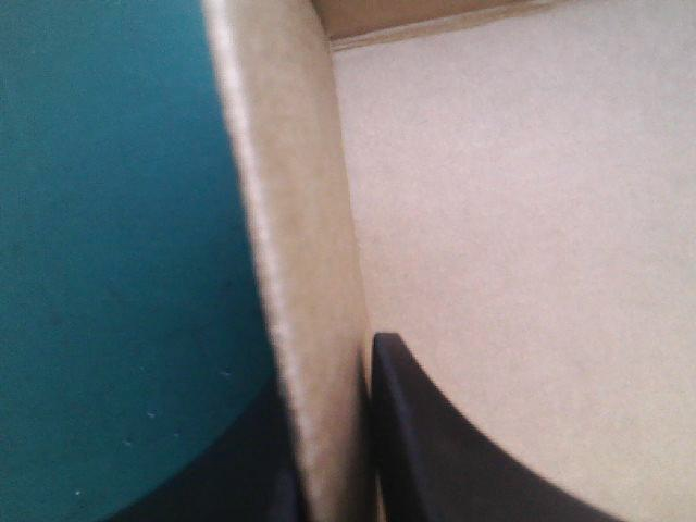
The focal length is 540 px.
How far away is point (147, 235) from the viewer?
0.530 feet

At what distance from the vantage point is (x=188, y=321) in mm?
167

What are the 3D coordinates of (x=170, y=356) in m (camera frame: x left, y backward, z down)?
(0.054, -0.169, 0.038)

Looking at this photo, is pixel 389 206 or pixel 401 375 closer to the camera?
pixel 401 375

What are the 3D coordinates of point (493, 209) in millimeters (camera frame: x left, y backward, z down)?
(-43, -155, -7)

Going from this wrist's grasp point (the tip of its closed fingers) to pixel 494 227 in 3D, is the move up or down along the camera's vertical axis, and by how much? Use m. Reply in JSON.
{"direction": "up", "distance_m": 0.033}

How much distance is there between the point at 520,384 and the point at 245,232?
94 millimetres

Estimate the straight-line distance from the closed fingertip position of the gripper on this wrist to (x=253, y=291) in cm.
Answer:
5.5

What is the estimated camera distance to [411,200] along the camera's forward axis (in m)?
0.156

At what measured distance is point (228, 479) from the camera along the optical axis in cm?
6.7

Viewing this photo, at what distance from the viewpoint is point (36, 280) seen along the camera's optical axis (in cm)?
16.5

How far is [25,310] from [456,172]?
0.137 metres

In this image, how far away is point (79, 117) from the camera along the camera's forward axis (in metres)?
0.155

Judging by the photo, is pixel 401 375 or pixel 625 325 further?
pixel 625 325

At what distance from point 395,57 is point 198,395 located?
0.119 metres

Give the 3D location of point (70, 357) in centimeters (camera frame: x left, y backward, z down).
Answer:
(8.5, -17.0, 3.9)

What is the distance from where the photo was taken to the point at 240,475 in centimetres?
6.8

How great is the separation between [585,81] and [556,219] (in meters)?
0.039

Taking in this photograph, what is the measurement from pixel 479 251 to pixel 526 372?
39mm

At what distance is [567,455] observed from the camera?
0.164 meters

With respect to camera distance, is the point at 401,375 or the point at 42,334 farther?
the point at 42,334

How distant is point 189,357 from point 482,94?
118 mm

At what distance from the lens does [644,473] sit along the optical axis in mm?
164

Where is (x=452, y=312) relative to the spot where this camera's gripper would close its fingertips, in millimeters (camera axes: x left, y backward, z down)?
(-31, -40, -8)

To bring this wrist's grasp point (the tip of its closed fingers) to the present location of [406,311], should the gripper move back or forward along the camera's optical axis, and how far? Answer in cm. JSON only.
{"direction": "forward", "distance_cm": 4.0}
